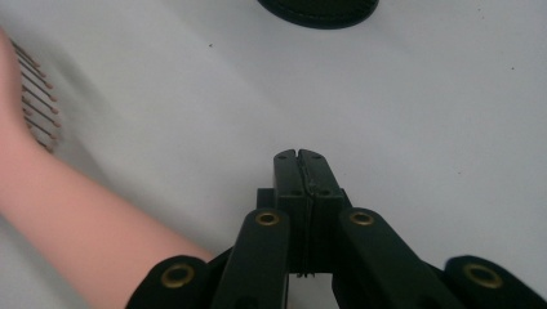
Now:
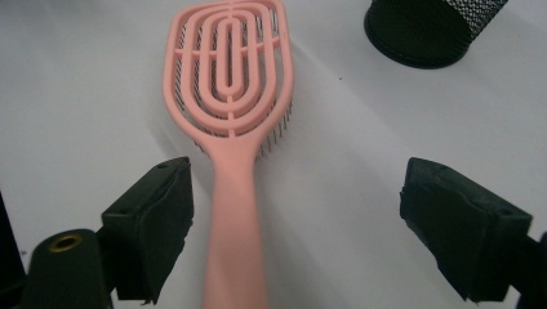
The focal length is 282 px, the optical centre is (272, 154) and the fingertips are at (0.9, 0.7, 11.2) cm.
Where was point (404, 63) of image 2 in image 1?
[298, 23]
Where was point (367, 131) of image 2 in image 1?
[240, 113]
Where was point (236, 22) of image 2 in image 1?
out of view
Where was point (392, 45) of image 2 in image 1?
[282, 1]
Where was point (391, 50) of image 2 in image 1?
[280, 7]
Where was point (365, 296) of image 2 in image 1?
out of view
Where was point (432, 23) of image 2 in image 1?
out of view
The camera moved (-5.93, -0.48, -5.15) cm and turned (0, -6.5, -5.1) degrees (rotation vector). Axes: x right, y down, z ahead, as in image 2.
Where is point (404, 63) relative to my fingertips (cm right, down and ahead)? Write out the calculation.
Match in image 1: (298, 23)
Lens distortion: small
Corrected for the turn = (298, 23) rotated by (0, 6.5, 5.1) degrees = (343, 25)
Disparity in x = 343 - 404 = -61 px
Pixels from centre = 343 - 272 = 71 px
Depth = (focal length × move right - pixels from centre × move ahead) / disparity = (282 × (-5.93) - 71 × (-5.15)) / (-61) = (-1672.26 - (-365.65)) / (-61) = -1306.61 / (-61) = 21.4 cm
Right of the camera = (x - centre x) × depth / focal length = (404 - 272) × 21.4 / 282 = 10.0 cm
Down from the camera = (y - centre y) × depth / focal length = (63 - 154) × 21.4 / 282 = -6.9 cm
From the fingertips = (right, down, depth) - fingertips = (10.0, -6.9, 21.4) - (0.9, 0.7, 11.2) = (9.1, -7.6, 10.2) cm
Is that point where the fingertips would close? no
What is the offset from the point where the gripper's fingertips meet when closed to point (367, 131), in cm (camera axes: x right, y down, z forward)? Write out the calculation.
Match in image 1: (240, 113)
Lens distortion: small
Corrected for the turn = (240, 113) rotated by (0, 6.5, 5.1) degrees = (276, 112)
Disparity in x = 276 - 367 = -91 px
Pixels from centre = 276 - 272 = 4 px
Depth = (focal length × move right - pixels from centre × move ahead) / disparity = (282 × (-5.93) - 4 × (-5.15)) / (-91) = (-1672.26 - (-20.6)) / (-91) = -1651.66 / (-91) = 18.2 cm
Right of the camera = (x - centre x) × depth / focal length = (367 - 272) × 18.2 / 282 = 6.1 cm
Down from the camera = (y - centre y) × depth / focal length = (131 - 154) × 18.2 / 282 = -1.5 cm
From the fingertips = (right, down, depth) - fingertips = (6.1, -1.5, 18.2) - (0.9, 0.7, 11.2) = (5.2, -2.2, 7.0) cm
Is that point where the fingertips would close? no
